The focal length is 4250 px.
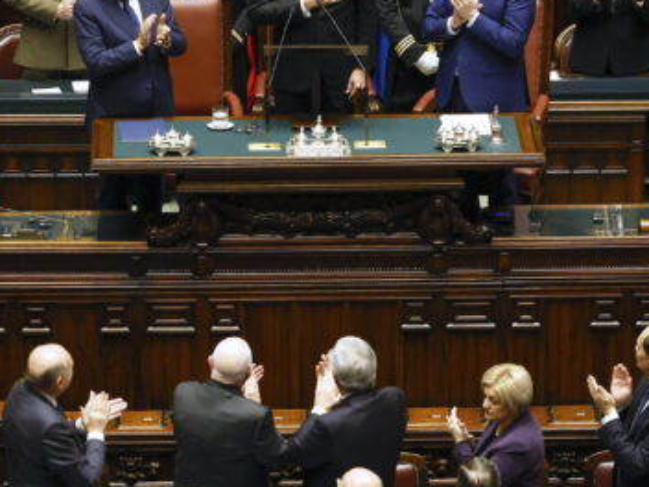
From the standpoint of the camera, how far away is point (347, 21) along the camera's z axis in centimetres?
2095

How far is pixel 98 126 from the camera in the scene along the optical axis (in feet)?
60.9

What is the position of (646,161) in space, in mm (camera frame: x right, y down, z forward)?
(1685, -430, 22238)

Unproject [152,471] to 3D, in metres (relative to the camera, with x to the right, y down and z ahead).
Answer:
(-0.71, 0.94, 17.50)

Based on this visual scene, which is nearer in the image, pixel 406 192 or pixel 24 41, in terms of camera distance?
pixel 406 192

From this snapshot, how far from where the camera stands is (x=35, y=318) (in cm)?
1793

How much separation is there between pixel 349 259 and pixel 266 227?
38 cm

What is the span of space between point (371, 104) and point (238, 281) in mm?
3835

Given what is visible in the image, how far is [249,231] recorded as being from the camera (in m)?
17.9

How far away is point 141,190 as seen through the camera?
63.0ft

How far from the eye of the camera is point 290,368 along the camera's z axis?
18032mm

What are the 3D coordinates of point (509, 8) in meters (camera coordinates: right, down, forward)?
(0.86, -1.09, 19.64)

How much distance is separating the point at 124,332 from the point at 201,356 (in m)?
0.35

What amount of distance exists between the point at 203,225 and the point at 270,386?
0.78 metres

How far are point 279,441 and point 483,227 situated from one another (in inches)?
102

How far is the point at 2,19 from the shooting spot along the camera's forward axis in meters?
25.1

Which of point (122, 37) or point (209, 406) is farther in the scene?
point (122, 37)

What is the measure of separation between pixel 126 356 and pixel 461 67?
2.71 metres

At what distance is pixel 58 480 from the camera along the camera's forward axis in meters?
15.5

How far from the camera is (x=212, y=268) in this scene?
58.7 ft

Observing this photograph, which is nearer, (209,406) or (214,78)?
(209,406)
